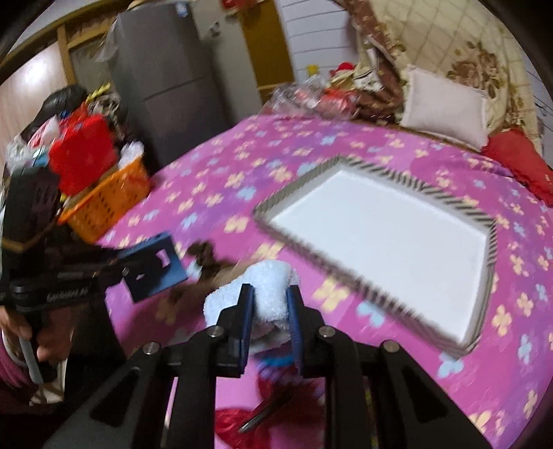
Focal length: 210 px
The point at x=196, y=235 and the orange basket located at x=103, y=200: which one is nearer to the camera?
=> the point at x=196, y=235
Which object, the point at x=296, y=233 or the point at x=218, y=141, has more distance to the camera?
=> the point at x=218, y=141
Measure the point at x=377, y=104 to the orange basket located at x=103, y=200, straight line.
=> 1.034 m
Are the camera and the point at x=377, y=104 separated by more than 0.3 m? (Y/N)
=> Y
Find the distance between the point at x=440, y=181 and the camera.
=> 0.320 m
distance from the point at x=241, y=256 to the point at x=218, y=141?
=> 0.603 m
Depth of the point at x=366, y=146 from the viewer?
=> 0.483 m
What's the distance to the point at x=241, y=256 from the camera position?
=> 0.299 m
